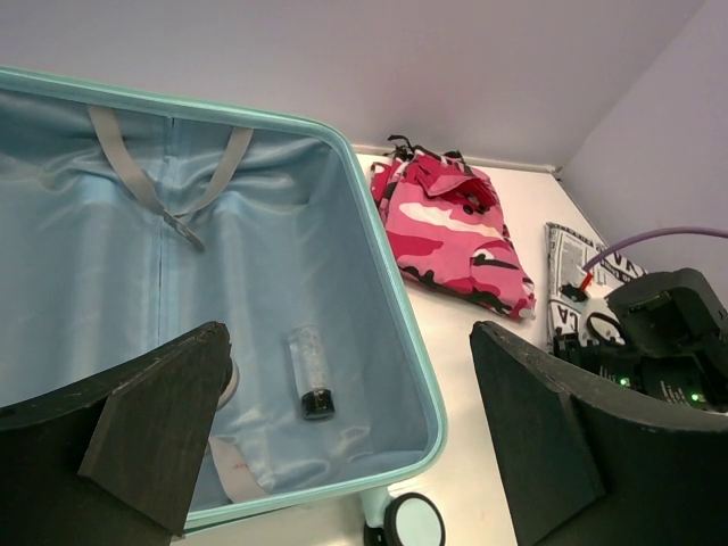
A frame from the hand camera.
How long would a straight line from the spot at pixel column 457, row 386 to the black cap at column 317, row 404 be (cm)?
18 centimetres.
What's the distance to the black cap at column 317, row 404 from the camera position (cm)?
43 centimetres.
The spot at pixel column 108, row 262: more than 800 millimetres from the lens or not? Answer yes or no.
No.
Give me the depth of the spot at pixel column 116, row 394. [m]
0.08 metres.
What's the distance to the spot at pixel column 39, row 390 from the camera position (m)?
0.36 metres.
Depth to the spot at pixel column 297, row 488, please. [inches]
15 inches.
